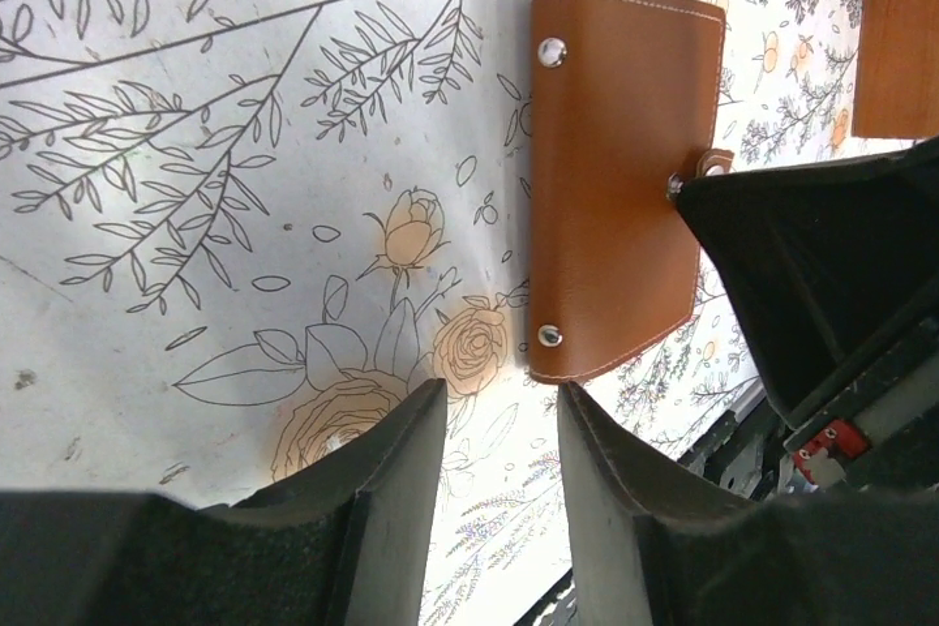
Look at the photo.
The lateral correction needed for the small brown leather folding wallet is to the right.
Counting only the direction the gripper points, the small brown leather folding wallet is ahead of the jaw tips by 2.4 inches.
